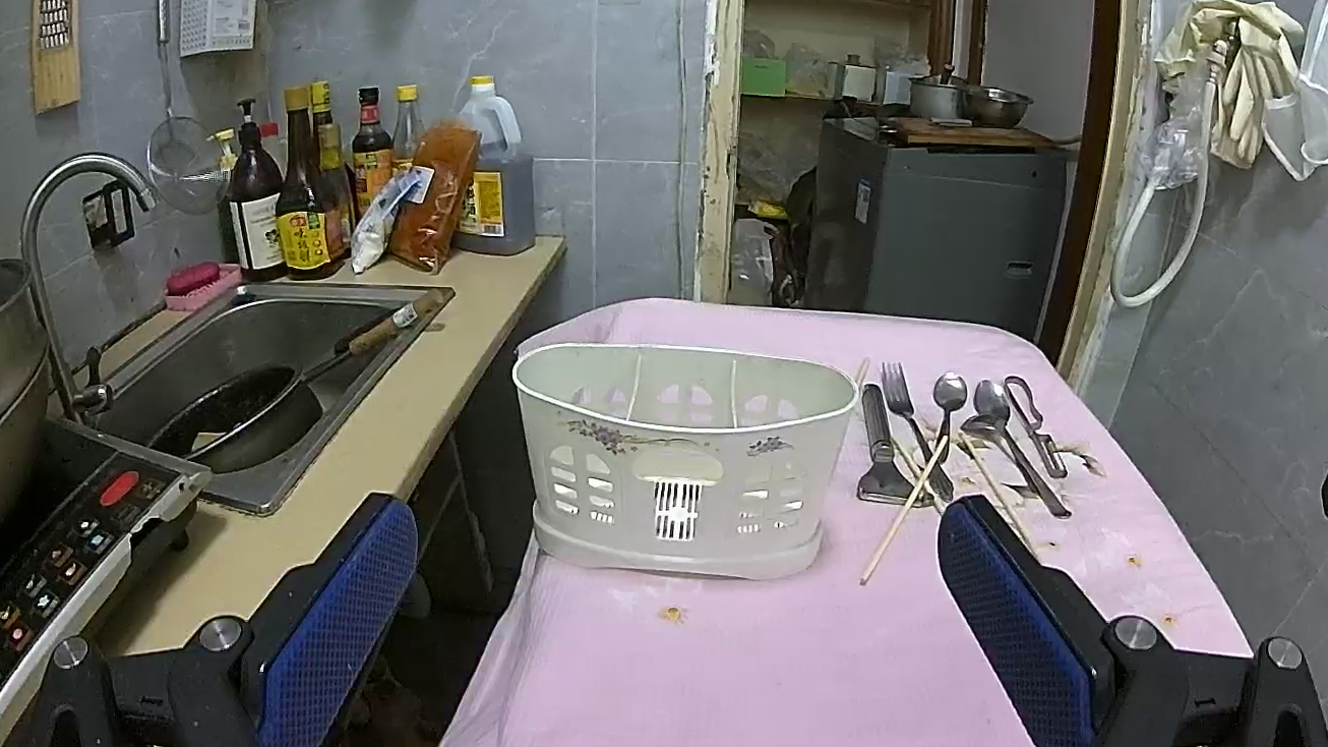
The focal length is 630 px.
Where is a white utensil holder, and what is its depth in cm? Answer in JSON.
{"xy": [683, 459], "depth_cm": 32.3}
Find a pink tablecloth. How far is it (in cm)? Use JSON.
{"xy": [790, 713], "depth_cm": 27.3}
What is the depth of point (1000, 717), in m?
0.255
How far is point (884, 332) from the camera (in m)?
0.663
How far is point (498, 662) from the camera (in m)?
0.313
